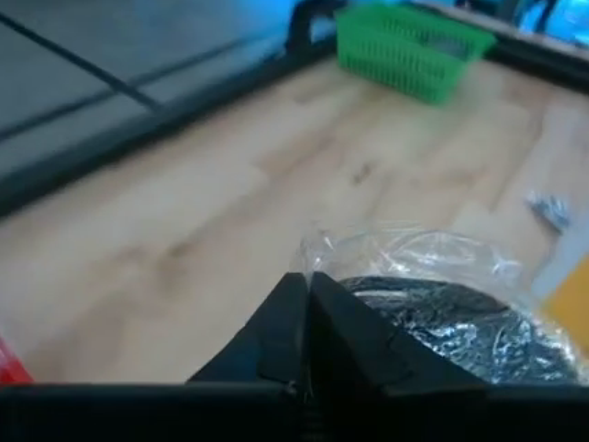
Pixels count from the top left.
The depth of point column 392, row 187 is 0.36 m.
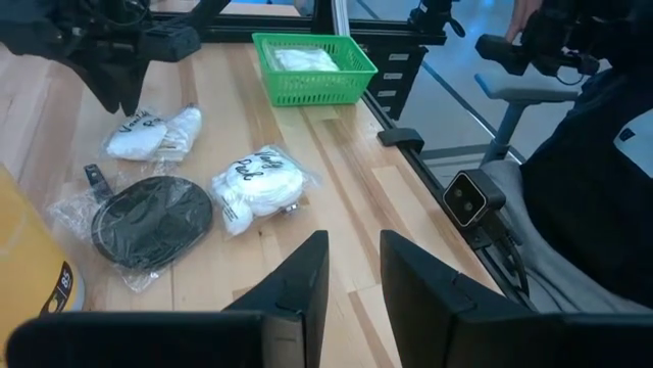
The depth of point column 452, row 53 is 2.92 m.
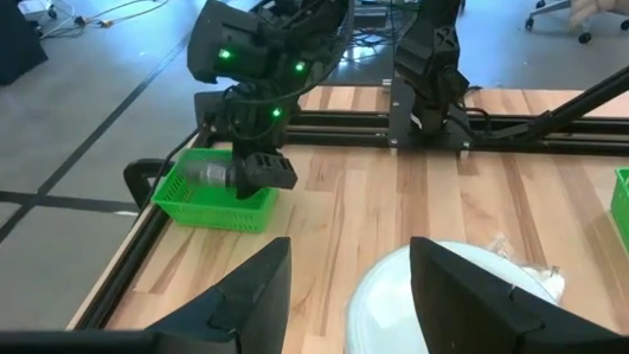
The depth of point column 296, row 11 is 0.39 m.
